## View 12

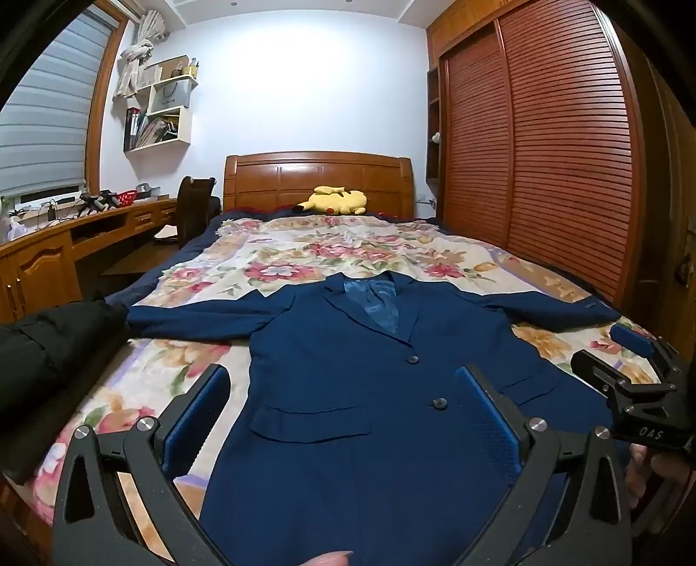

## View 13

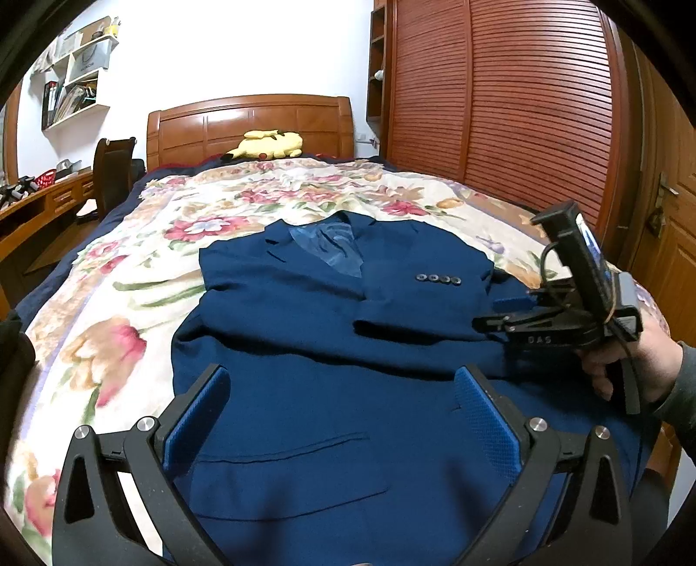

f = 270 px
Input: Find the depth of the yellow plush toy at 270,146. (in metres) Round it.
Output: 1.24
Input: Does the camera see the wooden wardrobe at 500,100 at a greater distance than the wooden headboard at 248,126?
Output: No.
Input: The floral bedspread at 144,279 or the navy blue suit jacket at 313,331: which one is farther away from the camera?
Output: floral bedspread
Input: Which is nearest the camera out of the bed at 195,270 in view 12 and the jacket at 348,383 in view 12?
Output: jacket
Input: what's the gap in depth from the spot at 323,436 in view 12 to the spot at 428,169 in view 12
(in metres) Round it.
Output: 1.58
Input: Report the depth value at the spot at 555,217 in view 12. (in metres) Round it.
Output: 0.72
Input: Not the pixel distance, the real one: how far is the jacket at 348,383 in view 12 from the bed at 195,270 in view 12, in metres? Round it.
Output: 0.62
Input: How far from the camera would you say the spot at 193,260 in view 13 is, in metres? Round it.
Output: 0.37
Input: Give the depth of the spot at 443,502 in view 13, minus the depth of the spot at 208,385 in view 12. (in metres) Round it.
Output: 0.02
